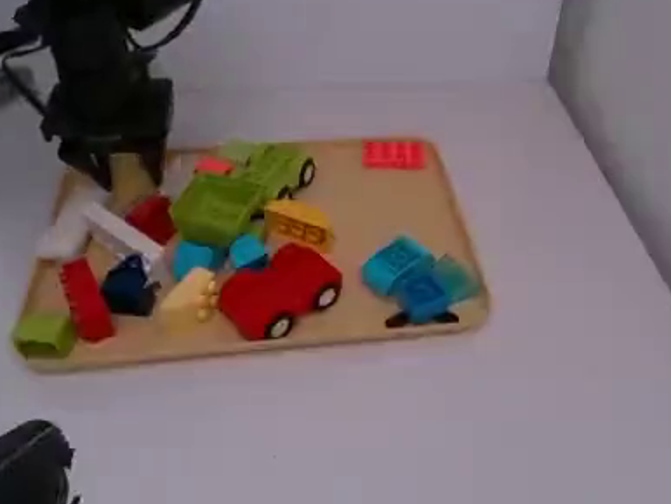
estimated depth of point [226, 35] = 30.9 in
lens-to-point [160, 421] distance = 19.8 in
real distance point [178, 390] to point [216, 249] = 5.0 in
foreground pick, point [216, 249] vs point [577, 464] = point [577, 464]
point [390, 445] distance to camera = 19.1 in
